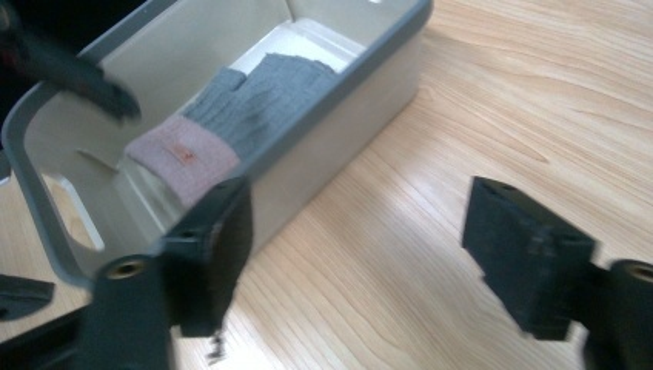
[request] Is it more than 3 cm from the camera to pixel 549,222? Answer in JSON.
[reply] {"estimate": true}
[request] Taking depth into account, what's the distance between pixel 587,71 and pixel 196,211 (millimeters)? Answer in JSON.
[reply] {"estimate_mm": 290}
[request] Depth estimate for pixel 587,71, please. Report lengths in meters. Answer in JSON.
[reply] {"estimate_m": 0.243}
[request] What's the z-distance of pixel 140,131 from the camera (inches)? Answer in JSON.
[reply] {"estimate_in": 12.1}
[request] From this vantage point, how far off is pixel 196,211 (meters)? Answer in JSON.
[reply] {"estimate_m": 0.079}
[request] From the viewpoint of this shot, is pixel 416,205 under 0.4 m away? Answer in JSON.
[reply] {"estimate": true}
